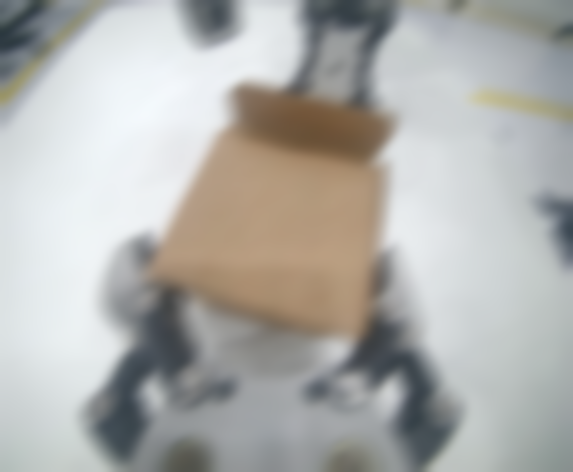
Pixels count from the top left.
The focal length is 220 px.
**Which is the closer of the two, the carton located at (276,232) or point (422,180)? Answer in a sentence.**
The carton located at (276,232) is closest.

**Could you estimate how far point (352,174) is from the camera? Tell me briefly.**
Depth: 9.6 cm.

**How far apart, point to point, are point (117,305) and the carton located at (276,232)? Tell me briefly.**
Looks like 6.6 cm.

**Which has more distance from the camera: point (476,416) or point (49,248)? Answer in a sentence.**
Point (49,248) lies farther out.

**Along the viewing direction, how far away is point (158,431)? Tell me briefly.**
Close to 4.9 cm.

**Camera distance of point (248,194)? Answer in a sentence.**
That's 8.9 cm.

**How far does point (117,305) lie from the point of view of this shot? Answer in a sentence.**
It's about 7.8 cm away.

